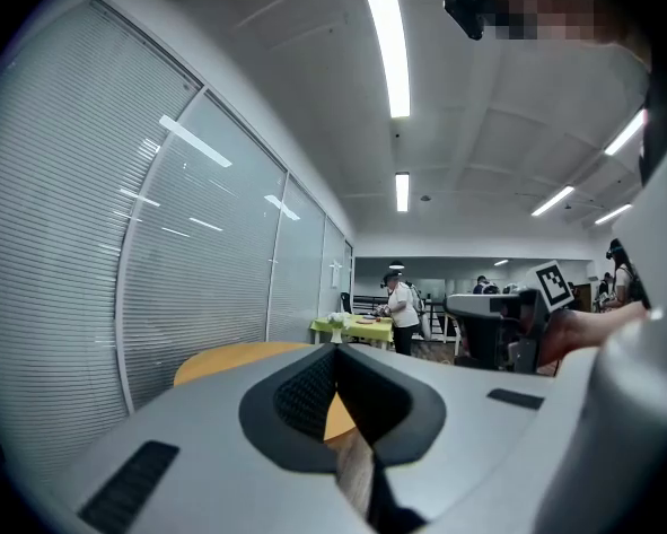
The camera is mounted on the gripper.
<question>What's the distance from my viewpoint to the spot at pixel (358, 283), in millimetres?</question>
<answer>Roughly 6574 mm.</answer>
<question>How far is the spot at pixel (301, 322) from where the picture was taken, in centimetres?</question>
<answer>The spot at pixel (301, 322) sits about 201.8 cm away.</answer>
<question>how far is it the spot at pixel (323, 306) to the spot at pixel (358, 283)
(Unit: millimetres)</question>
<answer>About 4091 mm.</answer>
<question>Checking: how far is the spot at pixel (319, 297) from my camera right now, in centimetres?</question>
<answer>Roughly 251.0 cm.</answer>
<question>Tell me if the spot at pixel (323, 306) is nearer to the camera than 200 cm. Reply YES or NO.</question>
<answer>NO</answer>
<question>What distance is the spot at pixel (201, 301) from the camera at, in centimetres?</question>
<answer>87.1 cm, roughly.</answer>
